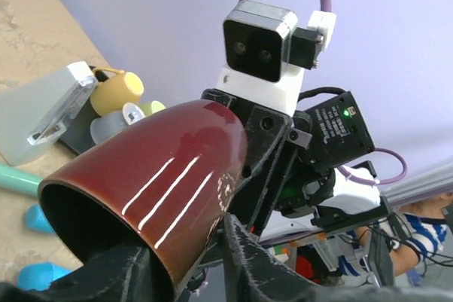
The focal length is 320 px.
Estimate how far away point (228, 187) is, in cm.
13.7
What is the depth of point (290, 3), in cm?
67.6
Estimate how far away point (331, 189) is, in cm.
31.7
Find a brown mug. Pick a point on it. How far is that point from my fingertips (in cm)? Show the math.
Where the fingertips would meet: at (193, 217), depth ~ 14.8 cm
Brown mug: at (147, 185), depth ~ 10.7 cm
Ahead = object depth - fingertip depth = 10.7 - 14.8 = -4.1 cm
Right of the fingertips ~ -1.3 cm
Down from the fingertips ~ -1.7 cm
Distance = sqrt(ahead**2 + right**2 + down**2) = sqrt((-4.1)**2 + (-1.3)**2 + (-1.7)**2) = 4.6 cm
